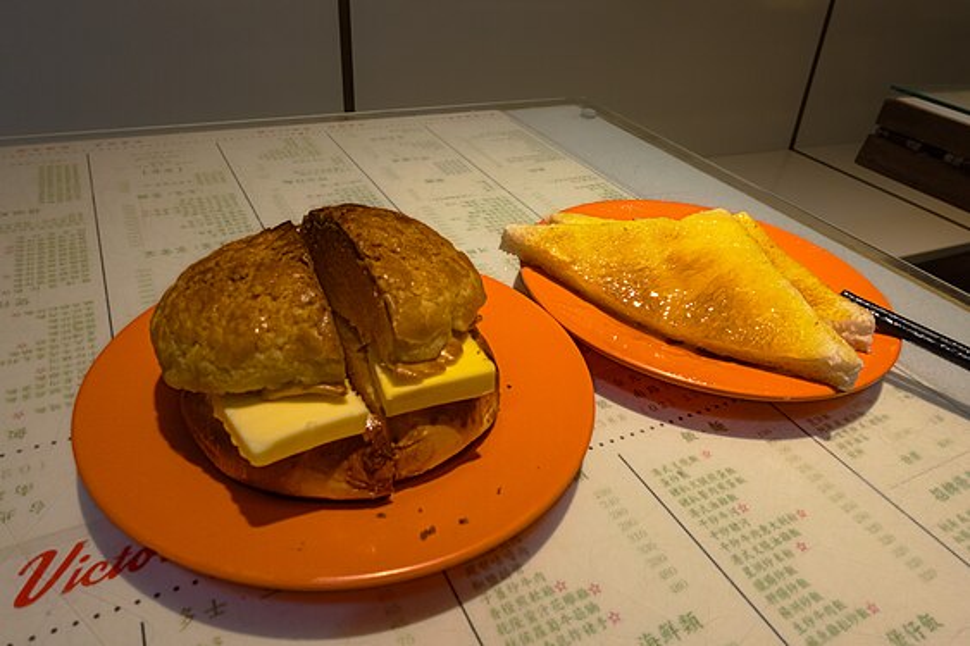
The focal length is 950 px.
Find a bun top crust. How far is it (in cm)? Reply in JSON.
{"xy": [248, 319], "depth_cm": 32.3}
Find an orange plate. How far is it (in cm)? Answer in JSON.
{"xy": [336, 533], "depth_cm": 30.9}
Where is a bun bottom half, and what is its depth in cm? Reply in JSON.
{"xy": [350, 453], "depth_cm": 31.8}
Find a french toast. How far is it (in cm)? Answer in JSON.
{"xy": [691, 288], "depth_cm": 44.9}
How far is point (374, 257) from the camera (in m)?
0.352
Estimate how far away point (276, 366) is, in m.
0.317
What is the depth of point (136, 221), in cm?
52.9
